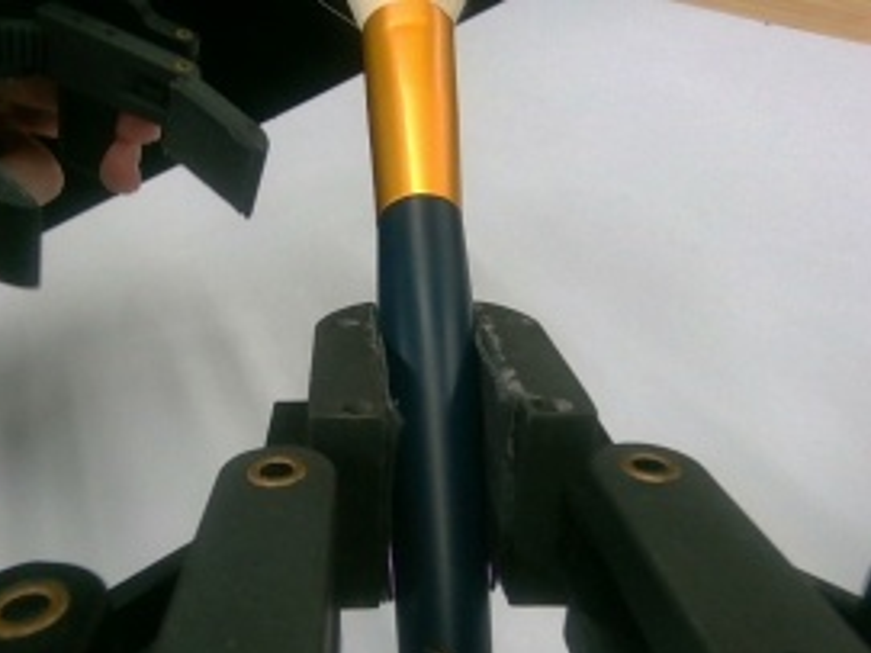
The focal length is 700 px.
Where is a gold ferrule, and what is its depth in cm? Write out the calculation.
Position in the image: (422, 40)
Edges: (370, 107), (454, 102)
Span in the image = √((454 − 370)² + (107 − 102)²) = 84 px
True span ≈ 1.4 cm
Distance from the camera = focal length × true span ÷ span in the image = 700 × 1.4 ÷ 84 = 11.7 cm
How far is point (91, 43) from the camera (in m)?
0.20
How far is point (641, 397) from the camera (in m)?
0.25
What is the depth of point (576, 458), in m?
0.08
